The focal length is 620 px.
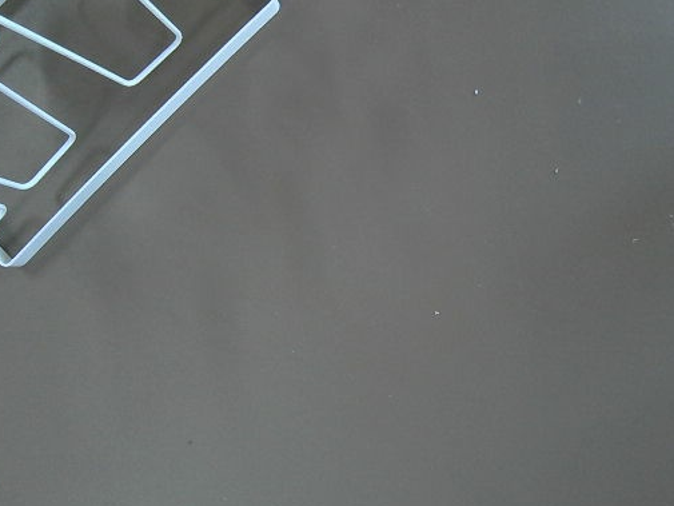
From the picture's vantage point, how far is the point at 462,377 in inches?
14.18

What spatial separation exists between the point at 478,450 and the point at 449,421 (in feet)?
0.08

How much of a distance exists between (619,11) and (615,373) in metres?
0.21

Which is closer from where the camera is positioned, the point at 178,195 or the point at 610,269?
the point at 610,269

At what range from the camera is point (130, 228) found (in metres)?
0.38

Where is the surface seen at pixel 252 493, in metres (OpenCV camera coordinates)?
(-0.049, 0.141, 0.370)

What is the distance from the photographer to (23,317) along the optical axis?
38.6 centimetres

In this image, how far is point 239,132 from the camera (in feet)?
1.23

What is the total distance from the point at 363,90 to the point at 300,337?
152mm

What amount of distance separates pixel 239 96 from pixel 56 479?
0.833 feet

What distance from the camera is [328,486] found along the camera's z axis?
366 millimetres

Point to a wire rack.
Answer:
[72,76]

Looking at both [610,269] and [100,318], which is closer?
[610,269]

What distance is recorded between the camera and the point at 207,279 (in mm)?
375

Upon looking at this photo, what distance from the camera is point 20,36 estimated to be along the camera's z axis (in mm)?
388

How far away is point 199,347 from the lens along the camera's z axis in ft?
1.23

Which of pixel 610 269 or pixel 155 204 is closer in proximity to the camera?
pixel 610 269

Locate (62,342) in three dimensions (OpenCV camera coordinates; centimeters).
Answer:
(-16.5, 5.4, 38.3)
